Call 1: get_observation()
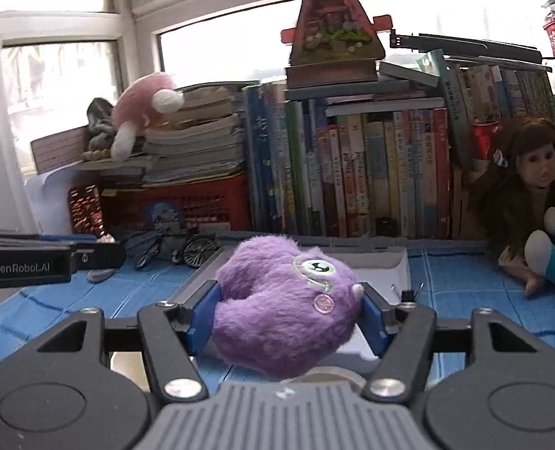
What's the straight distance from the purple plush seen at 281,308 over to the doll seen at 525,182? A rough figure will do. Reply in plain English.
The direct distance between the purple plush seen at 281,308 and the doll seen at 525,182 works out to 0.46 m.
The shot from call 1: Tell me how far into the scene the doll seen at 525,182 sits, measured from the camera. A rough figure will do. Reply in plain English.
The z-distance from the camera to the doll seen at 525,182 is 0.41 m.
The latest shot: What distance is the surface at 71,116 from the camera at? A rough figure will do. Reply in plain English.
Looking through the camera, the surface at 71,116 is about 0.69 m away.
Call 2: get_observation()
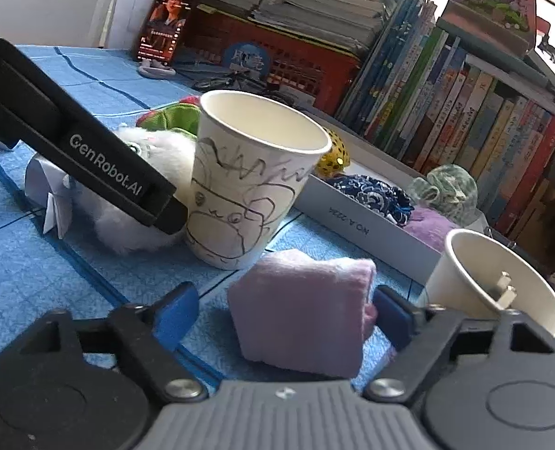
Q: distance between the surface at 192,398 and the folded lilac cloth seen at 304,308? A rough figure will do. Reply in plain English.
The vector from the surface at 192,398 to the folded lilac cloth seen at 304,308 has a length of 0.09 m.
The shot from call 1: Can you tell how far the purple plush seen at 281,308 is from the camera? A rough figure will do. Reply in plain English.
The range from the camera to the purple plush seen at 281,308 is 0.12 m.
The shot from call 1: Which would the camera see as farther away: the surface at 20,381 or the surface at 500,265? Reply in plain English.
Between the surface at 20,381 and the surface at 500,265, the object deeper in the scene is the surface at 500,265.
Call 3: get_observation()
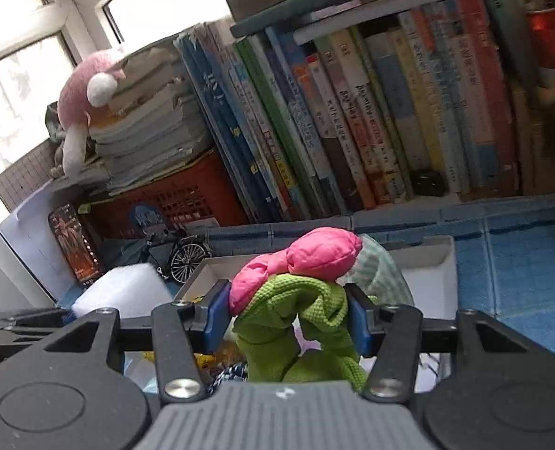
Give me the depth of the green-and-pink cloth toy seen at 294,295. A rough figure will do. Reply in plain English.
The green-and-pink cloth toy seen at 294,295 sits 0.12 m from the camera.
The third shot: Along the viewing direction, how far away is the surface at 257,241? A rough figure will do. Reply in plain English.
The estimated depth of the surface at 257,241 from the camera is 0.47 m.
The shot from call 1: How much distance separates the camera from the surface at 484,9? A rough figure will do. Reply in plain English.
The surface at 484,9 sits 0.54 m from the camera.
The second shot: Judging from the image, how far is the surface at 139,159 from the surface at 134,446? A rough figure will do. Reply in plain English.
Measured point to point, the surface at 139,159 and the surface at 134,446 are 0.09 m apart.
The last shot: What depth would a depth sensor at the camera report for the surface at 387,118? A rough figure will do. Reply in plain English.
From the lens, the surface at 387,118 is about 0.38 m away.
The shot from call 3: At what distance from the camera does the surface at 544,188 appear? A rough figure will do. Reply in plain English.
The surface at 544,188 has a depth from the camera of 0.30 m.
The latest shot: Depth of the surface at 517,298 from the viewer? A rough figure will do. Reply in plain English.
In camera coordinates, the surface at 517,298 has a depth of 0.23 m.
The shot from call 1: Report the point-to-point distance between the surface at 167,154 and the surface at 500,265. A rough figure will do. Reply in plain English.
The surface at 167,154 and the surface at 500,265 sit about 0.60 m from each other.
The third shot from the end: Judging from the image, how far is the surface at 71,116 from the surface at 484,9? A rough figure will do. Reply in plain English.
The direct distance between the surface at 71,116 and the surface at 484,9 works out to 0.96 m.
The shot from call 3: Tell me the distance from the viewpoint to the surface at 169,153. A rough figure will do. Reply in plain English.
The distance between the camera and the surface at 169,153 comes out to 0.43 m.
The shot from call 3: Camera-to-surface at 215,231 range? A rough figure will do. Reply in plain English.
The z-distance from the camera to the surface at 215,231 is 0.50 m.
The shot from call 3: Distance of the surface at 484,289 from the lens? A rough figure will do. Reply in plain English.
Relative to the camera, the surface at 484,289 sits at a depth of 0.26 m.
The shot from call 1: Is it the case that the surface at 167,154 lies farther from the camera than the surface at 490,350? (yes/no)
yes
